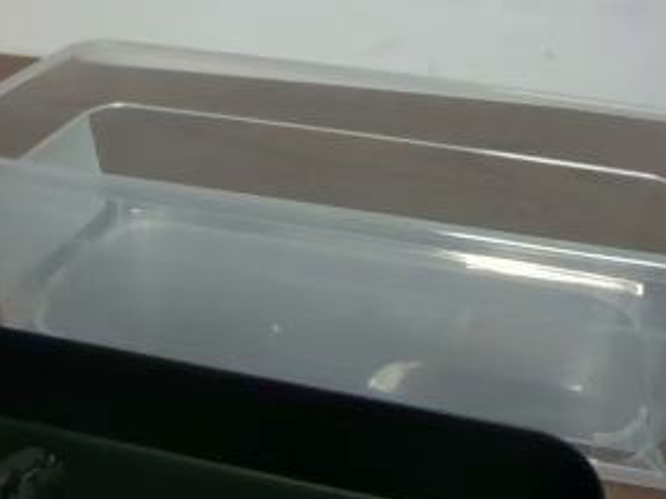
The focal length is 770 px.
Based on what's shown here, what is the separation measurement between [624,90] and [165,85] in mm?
367

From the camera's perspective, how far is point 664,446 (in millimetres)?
305

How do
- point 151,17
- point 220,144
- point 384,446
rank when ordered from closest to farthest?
point 384,446, point 220,144, point 151,17

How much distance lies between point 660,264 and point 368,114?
0.625ft

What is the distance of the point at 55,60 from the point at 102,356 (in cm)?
16.7

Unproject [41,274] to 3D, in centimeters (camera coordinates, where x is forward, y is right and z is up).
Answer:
(33.5, -12.1, -1.0)

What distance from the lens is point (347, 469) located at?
0.291 metres

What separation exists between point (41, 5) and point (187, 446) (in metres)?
0.488

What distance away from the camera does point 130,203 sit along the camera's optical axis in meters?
0.287

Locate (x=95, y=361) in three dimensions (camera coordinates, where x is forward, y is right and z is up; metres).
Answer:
(0.302, -0.089, -0.042)

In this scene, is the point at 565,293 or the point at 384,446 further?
the point at 384,446

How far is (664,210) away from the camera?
1.175 feet

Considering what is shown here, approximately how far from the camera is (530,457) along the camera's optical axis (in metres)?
0.265

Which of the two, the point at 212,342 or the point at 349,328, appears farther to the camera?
the point at 212,342

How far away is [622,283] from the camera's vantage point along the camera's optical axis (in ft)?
0.817

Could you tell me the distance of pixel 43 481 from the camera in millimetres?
94

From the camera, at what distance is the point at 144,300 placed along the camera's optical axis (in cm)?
32.7

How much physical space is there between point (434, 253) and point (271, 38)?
417 mm

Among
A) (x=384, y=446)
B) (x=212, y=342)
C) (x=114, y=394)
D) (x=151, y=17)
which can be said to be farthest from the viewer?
(x=151, y=17)

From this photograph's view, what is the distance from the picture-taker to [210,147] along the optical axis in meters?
0.426

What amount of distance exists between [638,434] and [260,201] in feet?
0.580

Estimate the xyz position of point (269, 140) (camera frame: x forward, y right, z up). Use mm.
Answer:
(415, -33, 59)

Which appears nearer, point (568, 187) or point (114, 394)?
point (114, 394)
